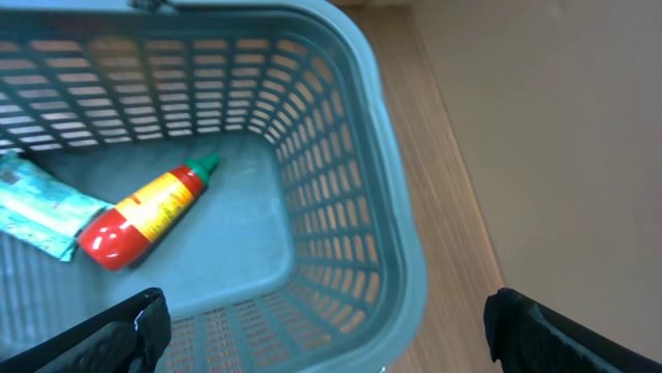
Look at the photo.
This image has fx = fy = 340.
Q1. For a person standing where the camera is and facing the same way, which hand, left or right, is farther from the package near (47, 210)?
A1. right

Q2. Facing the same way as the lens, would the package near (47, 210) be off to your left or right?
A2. left

